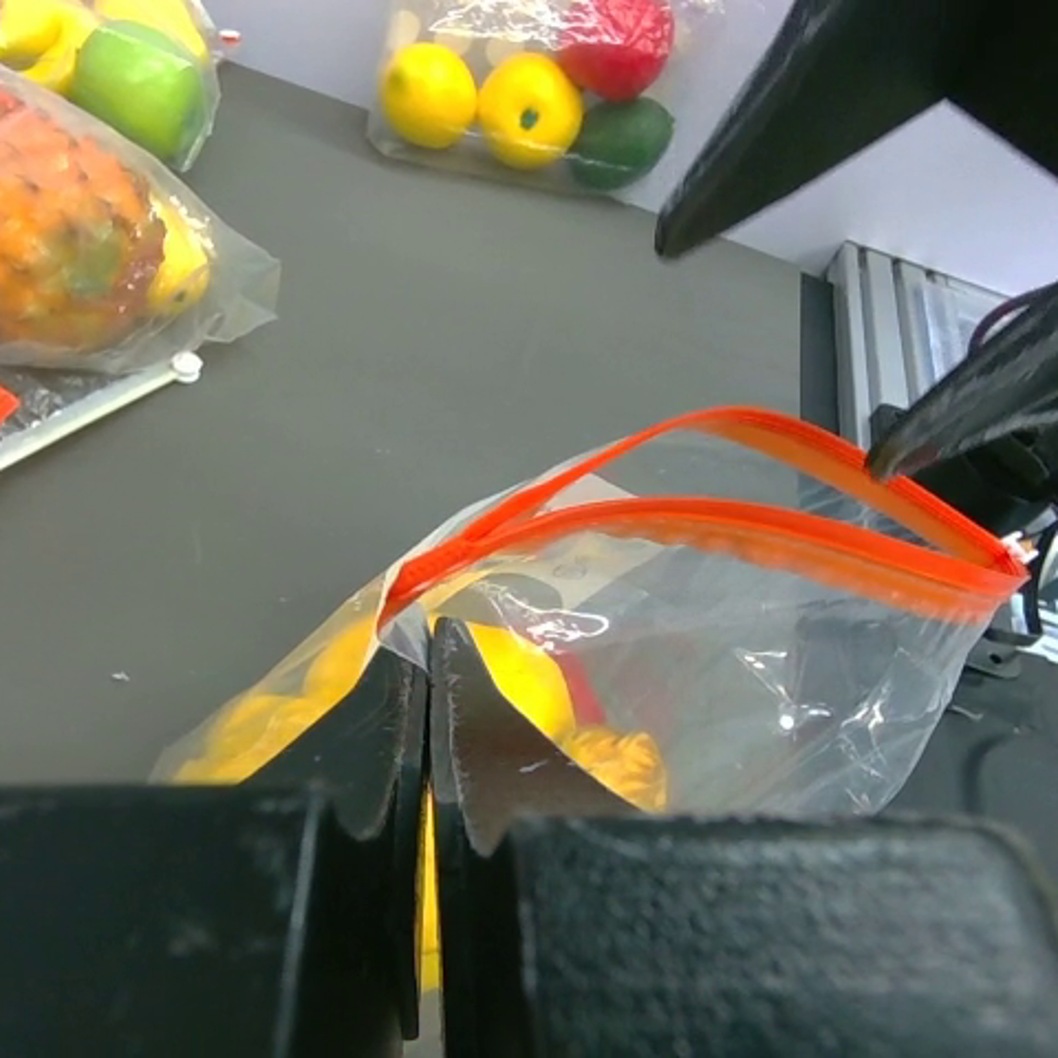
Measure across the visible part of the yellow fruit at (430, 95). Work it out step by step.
Real span: about 6.9 cm
Edges: (380, 95), (474, 95)
Span in pixels = 474 - 380 = 94 px
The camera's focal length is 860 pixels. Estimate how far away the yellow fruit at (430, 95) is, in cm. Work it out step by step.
Depth = focal length * real span / span in pixels = 860 * 6.9 / 94 = 63.1 cm
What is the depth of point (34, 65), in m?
0.54
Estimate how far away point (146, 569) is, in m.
0.39
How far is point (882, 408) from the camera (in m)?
0.58
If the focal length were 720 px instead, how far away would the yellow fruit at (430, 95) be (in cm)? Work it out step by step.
Depth = focal length * real span / span in pixels = 720 * 6.9 / 94 = 52.9 cm
